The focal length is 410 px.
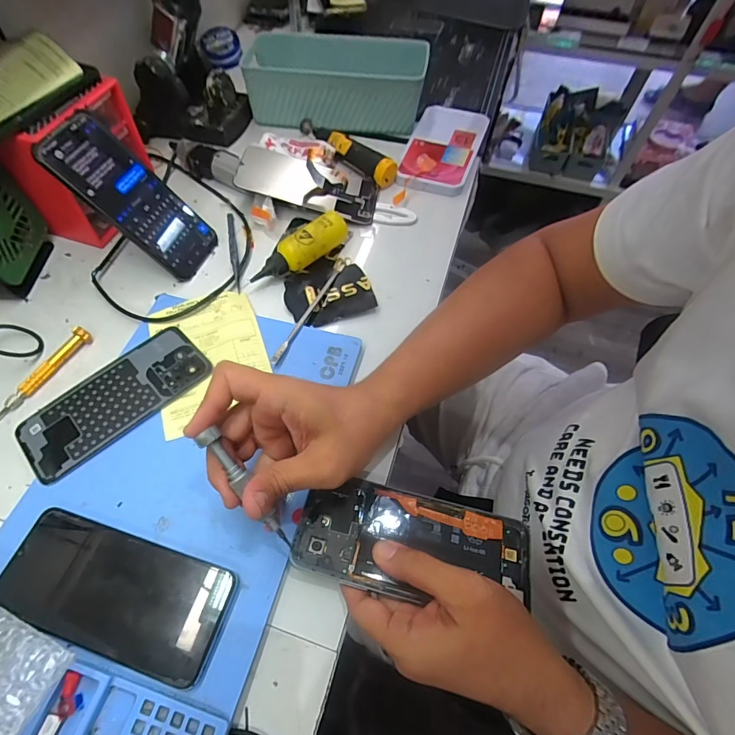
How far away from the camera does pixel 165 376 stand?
0.369 m

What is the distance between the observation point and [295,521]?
11.98 inches

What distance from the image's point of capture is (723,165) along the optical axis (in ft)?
0.901

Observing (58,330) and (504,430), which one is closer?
(58,330)

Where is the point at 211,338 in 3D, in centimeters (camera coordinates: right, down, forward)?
(-15.4, -2.6, 39.6)

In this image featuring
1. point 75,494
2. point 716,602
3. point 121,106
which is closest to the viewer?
point 716,602

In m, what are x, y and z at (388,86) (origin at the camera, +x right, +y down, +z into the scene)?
(0.023, -0.354, 0.569)

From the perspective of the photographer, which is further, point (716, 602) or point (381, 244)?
point (381, 244)

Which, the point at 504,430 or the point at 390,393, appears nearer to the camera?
the point at 390,393

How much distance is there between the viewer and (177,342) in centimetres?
39.0

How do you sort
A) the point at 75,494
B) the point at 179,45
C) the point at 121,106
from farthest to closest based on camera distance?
the point at 179,45 > the point at 121,106 > the point at 75,494

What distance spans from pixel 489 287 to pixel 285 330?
0.193 metres

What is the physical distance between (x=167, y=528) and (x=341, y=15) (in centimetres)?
92.1

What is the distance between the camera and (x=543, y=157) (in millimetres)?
1391

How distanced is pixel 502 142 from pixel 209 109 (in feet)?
3.645

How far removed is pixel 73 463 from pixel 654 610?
0.457m

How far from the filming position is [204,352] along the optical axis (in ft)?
1.269

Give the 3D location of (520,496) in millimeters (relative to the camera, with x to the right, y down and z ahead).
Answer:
(150, 131, 411)

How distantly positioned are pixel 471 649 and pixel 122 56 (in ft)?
2.496

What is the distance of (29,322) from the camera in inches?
16.23

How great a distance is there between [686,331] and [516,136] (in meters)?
1.386

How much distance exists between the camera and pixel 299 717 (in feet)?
0.799

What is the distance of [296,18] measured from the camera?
2.647 feet
